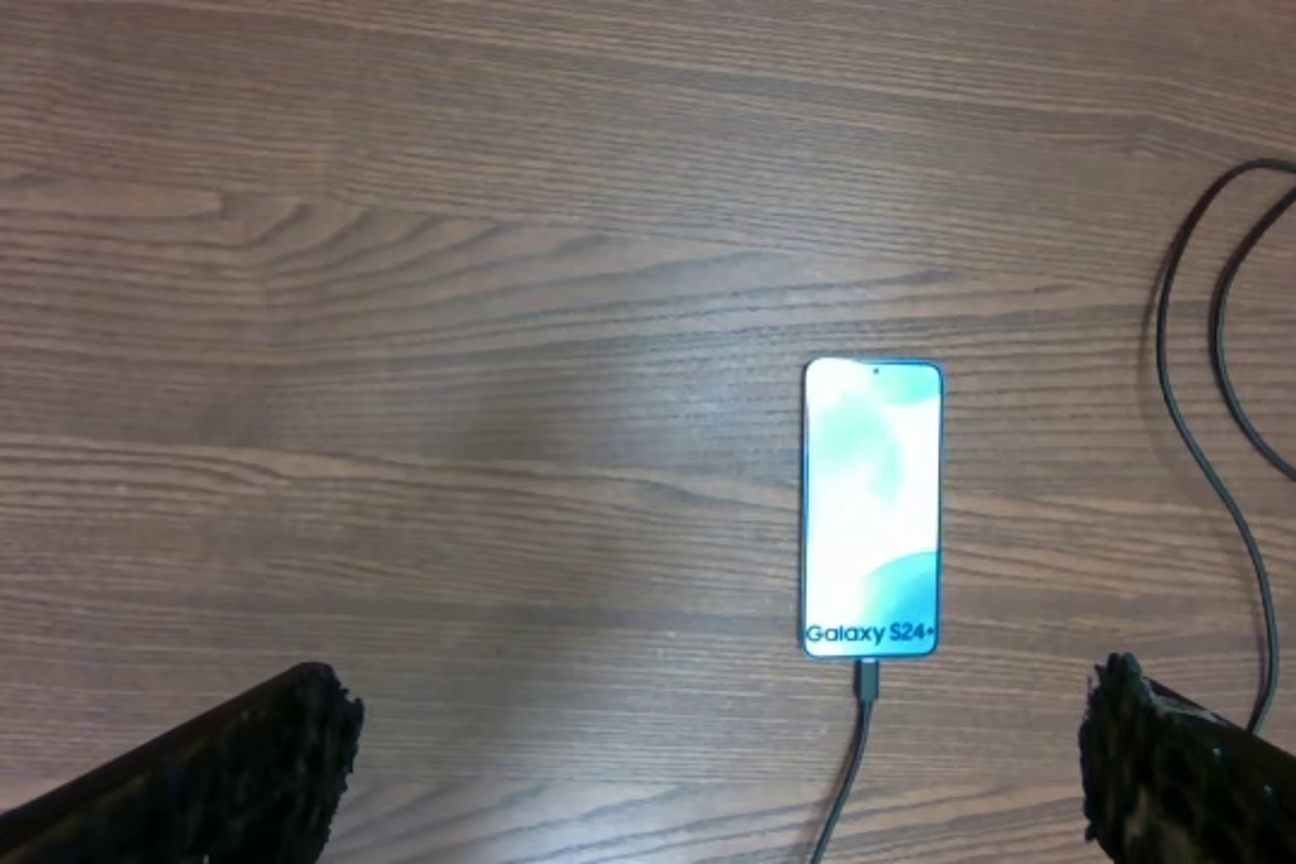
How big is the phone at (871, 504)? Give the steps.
Actual size ≈ 15.7 cm
Endpoints: (869, 657), (874, 362)
Size in the image = √((874 − 869)² + (657 − 362)²) = 295 px
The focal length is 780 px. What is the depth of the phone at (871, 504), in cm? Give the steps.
Distance = focal length × actual size ÷ size in the image = 780 × 15.7 ÷ 295 = 41.5 cm
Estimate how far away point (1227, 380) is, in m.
0.451
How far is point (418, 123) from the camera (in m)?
0.389
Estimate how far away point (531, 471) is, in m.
0.397
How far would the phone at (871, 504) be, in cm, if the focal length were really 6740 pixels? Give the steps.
Distance = focal length × actual size ÷ size in the image = 6740 × 15.7 ÷ 295 = 358.7 cm
